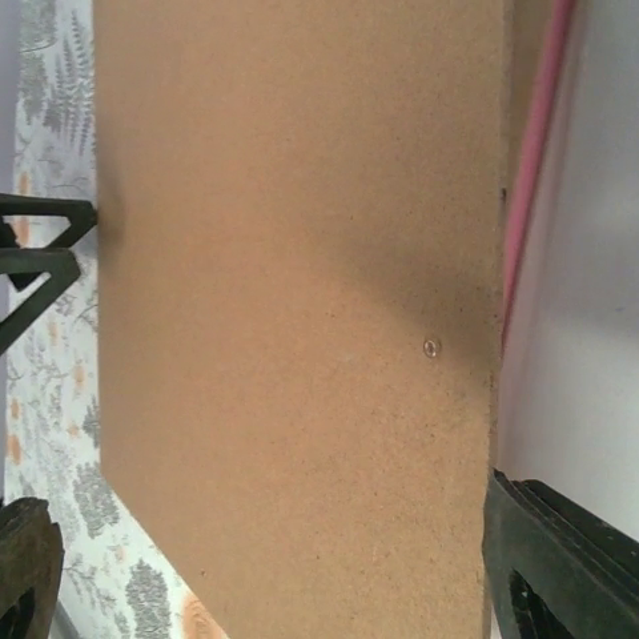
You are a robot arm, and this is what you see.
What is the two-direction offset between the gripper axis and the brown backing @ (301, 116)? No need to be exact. 1 cm right and 5 cm up.
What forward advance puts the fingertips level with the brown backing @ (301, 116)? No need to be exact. 11 cm.
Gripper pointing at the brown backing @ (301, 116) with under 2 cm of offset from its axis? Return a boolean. False
